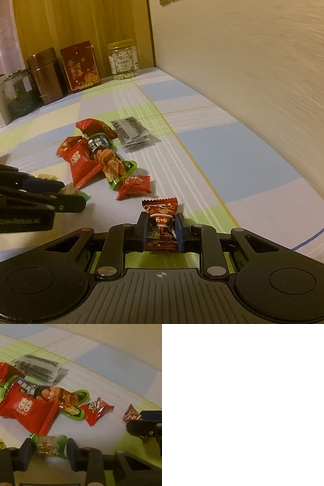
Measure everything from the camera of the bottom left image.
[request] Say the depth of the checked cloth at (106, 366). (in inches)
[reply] It's 11.5 inches away.
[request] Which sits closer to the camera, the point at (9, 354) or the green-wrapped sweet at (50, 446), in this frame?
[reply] I'd say the green-wrapped sweet at (50, 446).
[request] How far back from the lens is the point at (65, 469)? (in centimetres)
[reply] Roughly 15.3 centimetres.
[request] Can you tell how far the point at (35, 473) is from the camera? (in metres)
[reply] That's 0.144 metres.
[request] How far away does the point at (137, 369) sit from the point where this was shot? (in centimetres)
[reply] Depth: 30.5 centimetres.
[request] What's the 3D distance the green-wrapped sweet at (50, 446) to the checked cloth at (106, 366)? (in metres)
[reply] My estimate is 0.202 metres.
